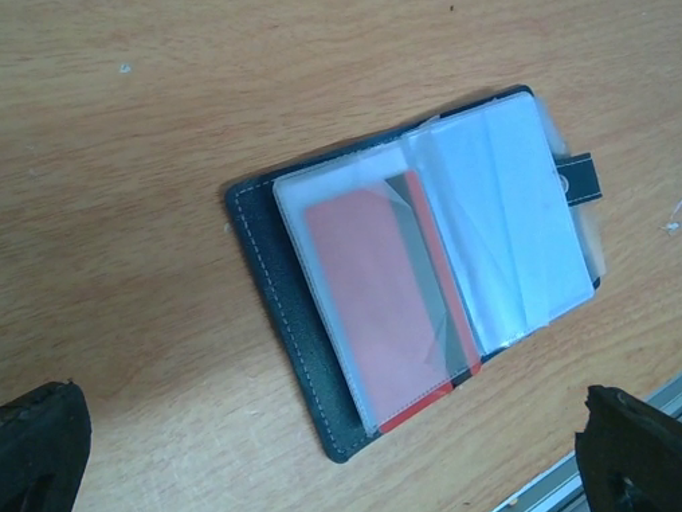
Input: Would you say point (214,418) or point (561,120) is farther from the camera?
Output: Between point (214,418) and point (561,120), the one lying at greater depth is point (561,120).
Input: Tell me if point (120,274) is nearer to the camera than 9 centimetres. Answer yes or no.
Output: no
Input: how far away is point (563,38) from the camera in this shot
Output: Point (563,38) is at a depth of 26.3 centimetres.
